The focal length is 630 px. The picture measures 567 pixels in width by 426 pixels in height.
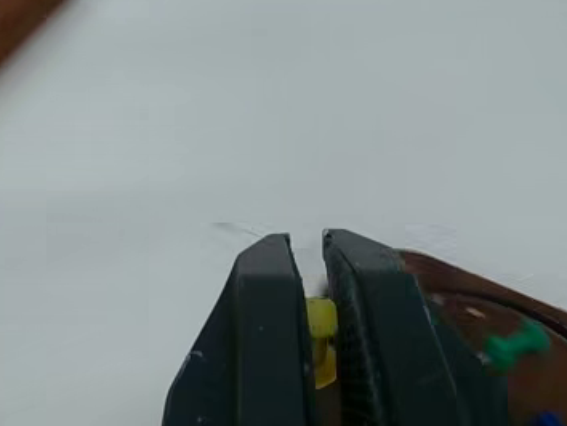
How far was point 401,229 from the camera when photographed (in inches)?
6.82

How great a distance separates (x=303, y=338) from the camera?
0.07m

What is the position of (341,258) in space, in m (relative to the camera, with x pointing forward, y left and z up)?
(0.084, -0.008, -0.006)

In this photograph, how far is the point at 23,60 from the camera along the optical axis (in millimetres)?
189

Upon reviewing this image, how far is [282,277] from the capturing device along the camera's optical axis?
7.7 centimetres

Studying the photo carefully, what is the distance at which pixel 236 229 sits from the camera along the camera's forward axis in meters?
0.16

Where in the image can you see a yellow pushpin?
[321,340]

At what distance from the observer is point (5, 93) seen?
18.0cm

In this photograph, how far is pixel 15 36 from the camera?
0.619 ft

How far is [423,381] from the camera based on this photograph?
64 mm

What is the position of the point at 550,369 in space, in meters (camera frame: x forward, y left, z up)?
(0.151, -0.062, -0.036)
